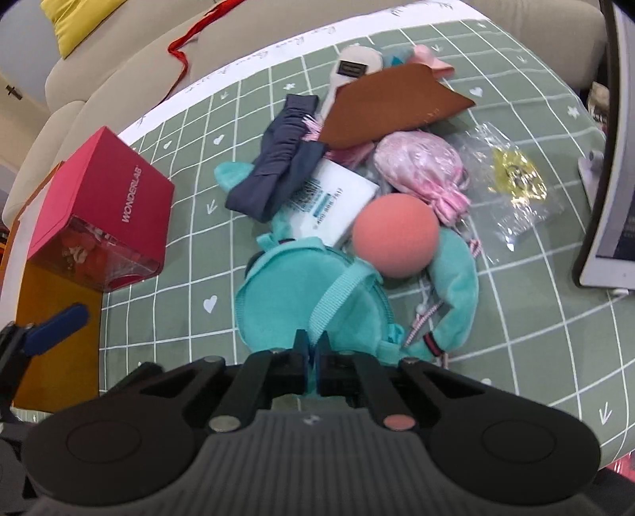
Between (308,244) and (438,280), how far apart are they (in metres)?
0.079

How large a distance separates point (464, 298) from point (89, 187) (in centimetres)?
28.9

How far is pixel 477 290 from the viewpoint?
6.23 inches

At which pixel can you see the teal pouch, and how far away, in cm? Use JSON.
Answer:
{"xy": [285, 293], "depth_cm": 16.2}

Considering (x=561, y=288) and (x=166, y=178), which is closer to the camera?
(x=561, y=288)

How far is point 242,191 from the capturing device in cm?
19.8

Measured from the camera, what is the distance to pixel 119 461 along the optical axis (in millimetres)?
38

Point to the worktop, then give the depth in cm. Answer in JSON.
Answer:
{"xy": [516, 318], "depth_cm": 15.8}

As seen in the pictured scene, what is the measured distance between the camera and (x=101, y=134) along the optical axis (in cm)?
20.8

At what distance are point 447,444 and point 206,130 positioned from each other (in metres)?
0.392

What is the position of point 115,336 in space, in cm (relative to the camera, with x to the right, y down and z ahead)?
(-21.8, 7.6, 27.2)

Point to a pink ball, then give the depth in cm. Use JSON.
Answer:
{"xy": [395, 235], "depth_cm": 15.7}

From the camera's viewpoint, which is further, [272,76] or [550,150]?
[272,76]

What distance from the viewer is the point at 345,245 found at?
0.700 ft

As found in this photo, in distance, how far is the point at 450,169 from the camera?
6.74 inches

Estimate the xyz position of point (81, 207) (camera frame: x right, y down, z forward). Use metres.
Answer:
(-0.186, -0.048, 0.183)

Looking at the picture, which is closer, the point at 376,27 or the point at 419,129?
the point at 419,129

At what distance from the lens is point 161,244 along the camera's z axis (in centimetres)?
27.8

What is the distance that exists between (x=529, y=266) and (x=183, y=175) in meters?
0.351

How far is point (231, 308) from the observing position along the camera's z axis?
0.231m
